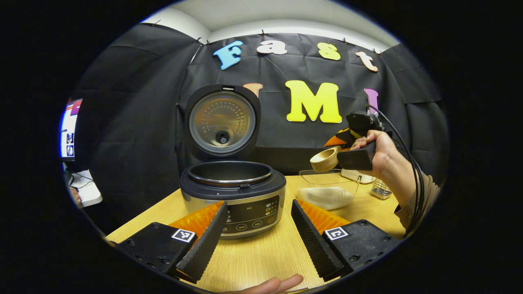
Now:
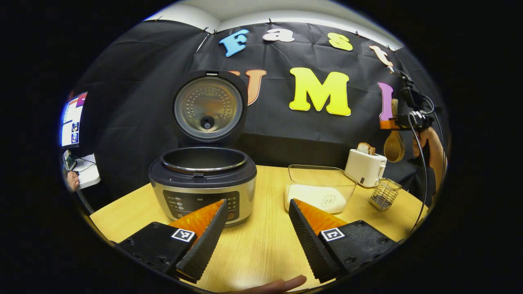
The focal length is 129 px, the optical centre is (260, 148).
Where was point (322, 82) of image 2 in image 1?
[314, 93]
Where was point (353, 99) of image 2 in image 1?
[343, 106]
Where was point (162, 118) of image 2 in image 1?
[159, 132]
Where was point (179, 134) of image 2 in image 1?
[194, 149]
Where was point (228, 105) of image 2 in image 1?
[242, 120]
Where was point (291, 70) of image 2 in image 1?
[287, 83]
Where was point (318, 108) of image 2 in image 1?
[312, 118]
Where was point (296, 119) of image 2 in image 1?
[294, 129]
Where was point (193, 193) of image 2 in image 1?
[242, 205]
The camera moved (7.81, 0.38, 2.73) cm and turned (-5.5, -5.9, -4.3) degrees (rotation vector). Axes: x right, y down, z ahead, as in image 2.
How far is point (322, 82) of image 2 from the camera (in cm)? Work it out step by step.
Match in image 1: (314, 93)
Lens distortion: too large to triangulate
Estimated depth ~ 52.1 cm
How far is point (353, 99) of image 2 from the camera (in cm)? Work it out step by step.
Match in image 1: (343, 106)
Lens distortion: too large to triangulate
Estimated depth ~ 49.1 cm
